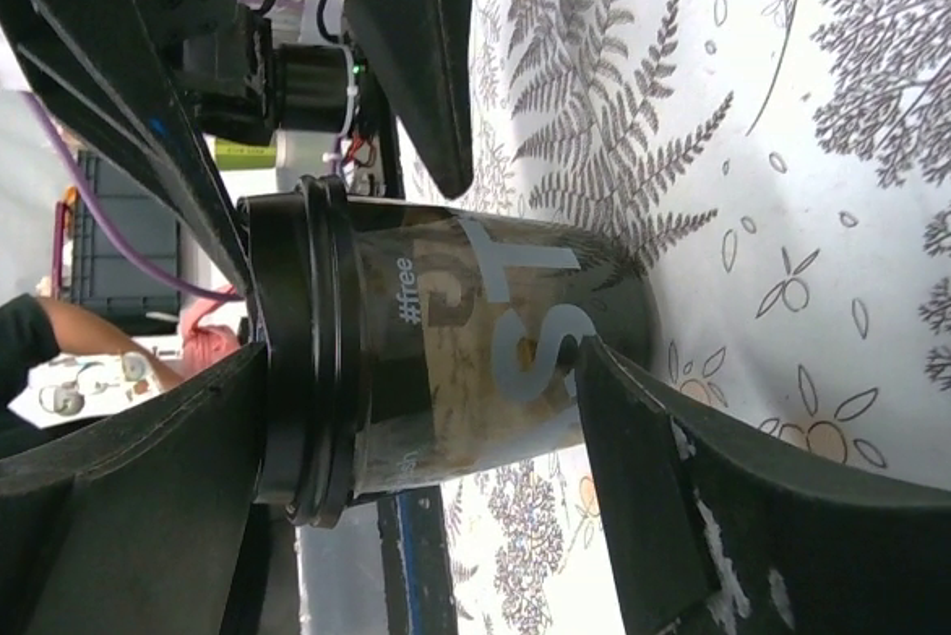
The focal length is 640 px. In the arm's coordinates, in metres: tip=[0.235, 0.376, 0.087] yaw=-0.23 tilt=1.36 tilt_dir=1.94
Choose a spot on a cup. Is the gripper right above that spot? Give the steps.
Cup: pixel (426, 328)
Spot straight below the gripper: (426, 353)
Offset right in the image ~ 0.003 m
Offset up in the image ~ 0.007 m
Image right, in the arm's axes = (cos(yaw), sin(yaw)) = (cos(-0.23), sin(-0.23)) = (0.974, -0.228)
Image up, in the arm's axes = (-sin(yaw), cos(yaw)) = (0.228, 0.974)
Move = offset right * image right + offset up * image up = 0.003 * (0.974, -0.228) + 0.007 * (0.228, 0.974) = (0.005, 0.006) m
New position = tip + move = (0.235, 0.376) + (0.005, 0.006) = (0.240, 0.382) m
Distance to move = sqrt(0.005**2 + 0.006**2) = 0.008 m
Lined up (within 0.02 m)? 0.008 < 0.02, so yes
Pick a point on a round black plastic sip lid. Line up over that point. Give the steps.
Round black plastic sip lid: pixel (304, 252)
Spot straight below the gripper: (426, 353)
Offset right in the image ~ -0.004 m
Offset up in the image ~ 0.024 m
Image right, in the arm's axes = (cos(yaw), sin(yaw)) = (cos(-0.23), sin(-0.23)) = (0.974, -0.228)
Image up, in the arm's axes = (-sin(yaw), cos(yaw)) = (0.228, 0.974)
Move = offset right * image right + offset up * image up = -0.004 * (0.974, -0.228) + 0.024 * (0.228, 0.974) = (0.002, 0.024) m
New position = tip + move = (0.235, 0.376) + (0.002, 0.024) = (0.237, 0.400) m
Distance to move = sqrt(0.002**2 + 0.024**2) = 0.024 m
Lined up already (within 0.02 m)? 0.024 >= 0.02, so no
